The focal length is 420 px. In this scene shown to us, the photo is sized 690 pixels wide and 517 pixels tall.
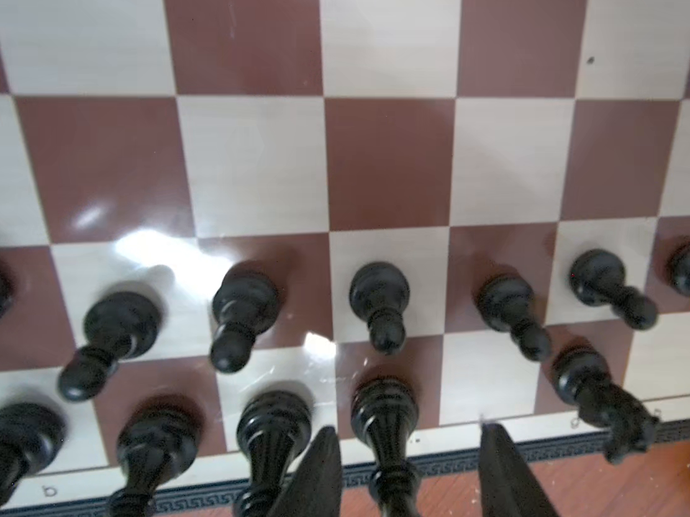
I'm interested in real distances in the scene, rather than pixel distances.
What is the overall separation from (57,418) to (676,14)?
18.6 centimetres

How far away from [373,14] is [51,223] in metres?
0.09

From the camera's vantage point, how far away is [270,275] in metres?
0.11

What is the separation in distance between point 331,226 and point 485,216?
0.04 metres

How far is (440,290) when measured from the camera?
11.5cm

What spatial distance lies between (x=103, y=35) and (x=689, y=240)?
0.16m

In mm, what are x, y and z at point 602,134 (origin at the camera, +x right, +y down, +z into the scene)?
(68, -30, 99)

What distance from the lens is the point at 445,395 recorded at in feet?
0.42

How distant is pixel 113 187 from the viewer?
4.05 inches

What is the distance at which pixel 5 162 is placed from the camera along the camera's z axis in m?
0.10

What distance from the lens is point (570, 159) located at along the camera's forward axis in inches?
4.00

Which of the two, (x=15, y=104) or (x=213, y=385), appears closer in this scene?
(x=15, y=104)

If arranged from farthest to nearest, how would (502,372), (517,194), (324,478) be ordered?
(502,372) → (517,194) → (324,478)

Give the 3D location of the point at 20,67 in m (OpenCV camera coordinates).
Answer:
(-0.065, -0.037, 0.093)

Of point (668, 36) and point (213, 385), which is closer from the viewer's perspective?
point (668, 36)

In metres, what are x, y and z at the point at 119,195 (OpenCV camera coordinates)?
(-0.050, -0.014, 0.104)

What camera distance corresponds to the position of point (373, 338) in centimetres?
9.6

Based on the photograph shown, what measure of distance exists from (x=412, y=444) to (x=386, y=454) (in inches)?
1.12

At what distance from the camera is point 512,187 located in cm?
10.4

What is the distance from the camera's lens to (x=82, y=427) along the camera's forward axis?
0.13 metres

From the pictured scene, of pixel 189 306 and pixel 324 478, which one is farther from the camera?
pixel 189 306

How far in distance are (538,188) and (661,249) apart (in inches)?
1.82

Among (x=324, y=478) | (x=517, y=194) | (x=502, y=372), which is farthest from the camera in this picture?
(x=502, y=372)
